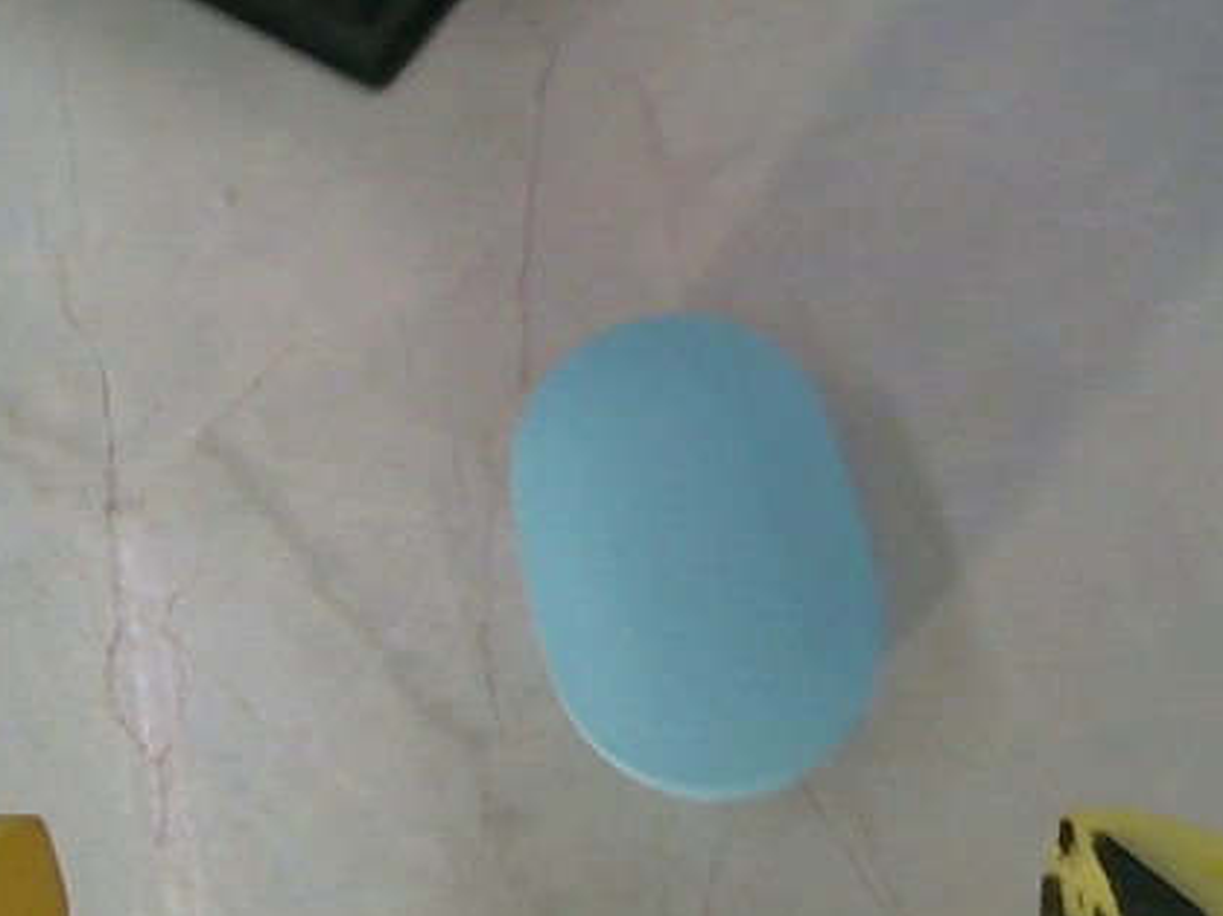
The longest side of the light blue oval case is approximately 2.3 inches.
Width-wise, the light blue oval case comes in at 1.6 inches.
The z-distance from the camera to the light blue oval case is 5.3 inches.
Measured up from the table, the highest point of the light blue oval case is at 1.0 inches.
